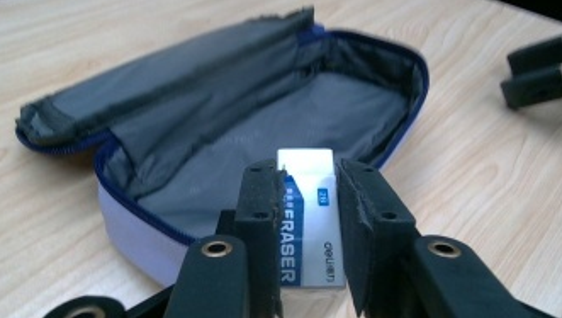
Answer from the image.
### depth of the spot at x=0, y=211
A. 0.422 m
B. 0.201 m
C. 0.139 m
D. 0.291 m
B. 0.201 m

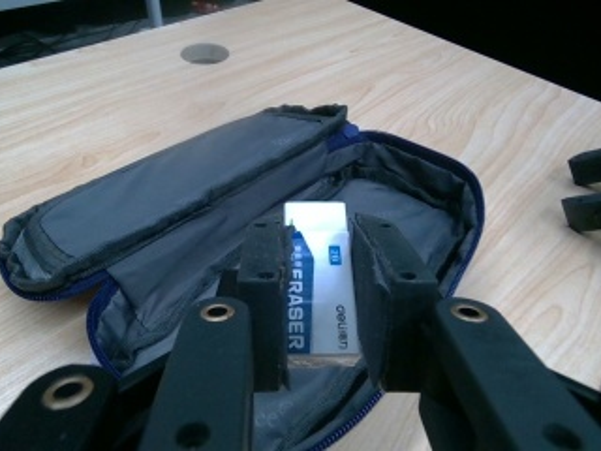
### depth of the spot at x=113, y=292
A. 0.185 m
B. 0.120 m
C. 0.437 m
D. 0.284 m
A. 0.185 m

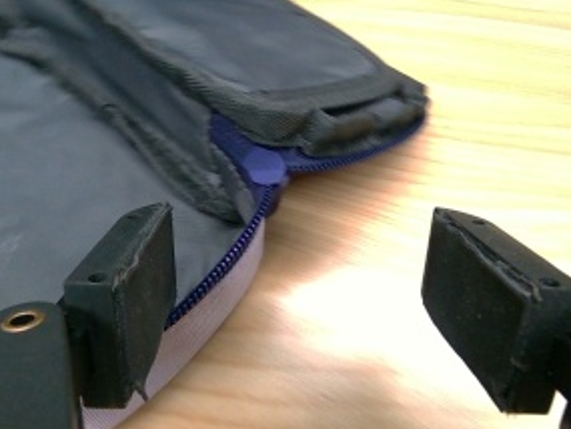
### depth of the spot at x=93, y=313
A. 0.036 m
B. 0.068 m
B. 0.068 m

